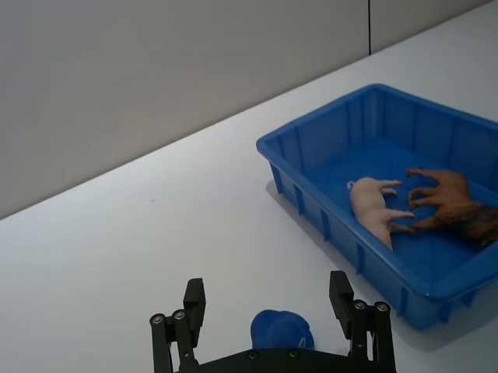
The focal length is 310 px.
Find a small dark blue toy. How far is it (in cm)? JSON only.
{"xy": [282, 330], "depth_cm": 21.2}
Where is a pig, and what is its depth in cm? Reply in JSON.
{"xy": [373, 214], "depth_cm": 27.8}
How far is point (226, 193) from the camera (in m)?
0.41
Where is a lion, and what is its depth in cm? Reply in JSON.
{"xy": [451, 214], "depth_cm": 25.4}
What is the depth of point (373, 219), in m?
0.27
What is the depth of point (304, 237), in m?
0.32
